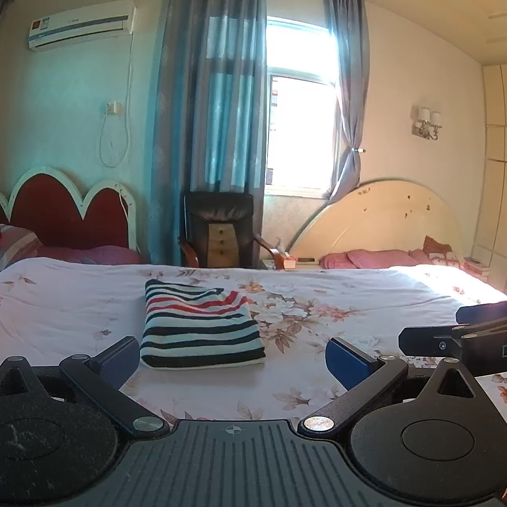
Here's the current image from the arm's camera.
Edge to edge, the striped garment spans 0.223 metres.
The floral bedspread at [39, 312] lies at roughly 0.619 metres from the camera.
